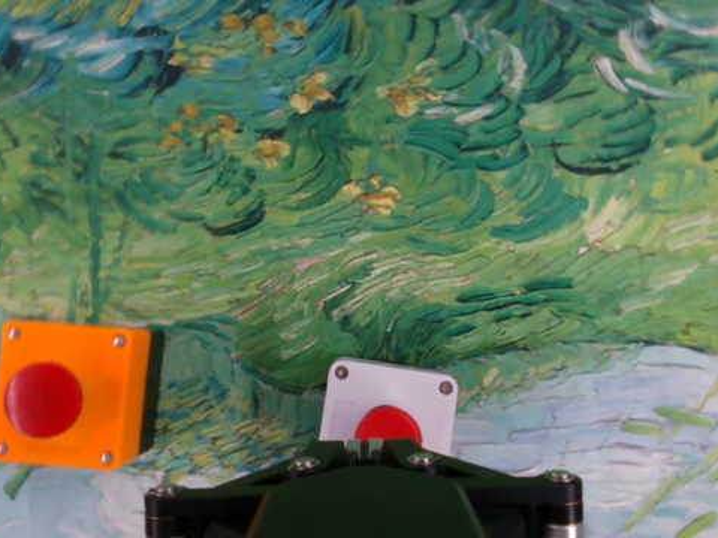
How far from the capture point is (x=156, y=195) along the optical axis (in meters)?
0.45

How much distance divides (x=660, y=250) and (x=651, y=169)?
2.11 inches

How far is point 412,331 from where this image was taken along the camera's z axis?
43.9cm

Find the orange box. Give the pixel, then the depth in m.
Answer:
(69, 395), 0.355 m

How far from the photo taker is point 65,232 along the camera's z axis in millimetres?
446

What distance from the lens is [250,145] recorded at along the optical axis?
45.0cm

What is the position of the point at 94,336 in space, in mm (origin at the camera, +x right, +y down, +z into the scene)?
(-147, 38, 378)

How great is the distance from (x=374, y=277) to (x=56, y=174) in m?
0.22

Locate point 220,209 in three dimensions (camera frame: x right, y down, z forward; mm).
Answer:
(-91, -39, 448)

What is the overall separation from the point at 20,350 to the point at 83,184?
121mm

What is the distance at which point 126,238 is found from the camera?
446mm

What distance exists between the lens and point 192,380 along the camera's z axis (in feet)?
1.44

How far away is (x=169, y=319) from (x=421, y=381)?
17.6 centimetres

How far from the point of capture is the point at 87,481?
434mm

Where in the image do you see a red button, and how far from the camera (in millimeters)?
(386, 408), 344 millimeters

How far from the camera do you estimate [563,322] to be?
43.8cm
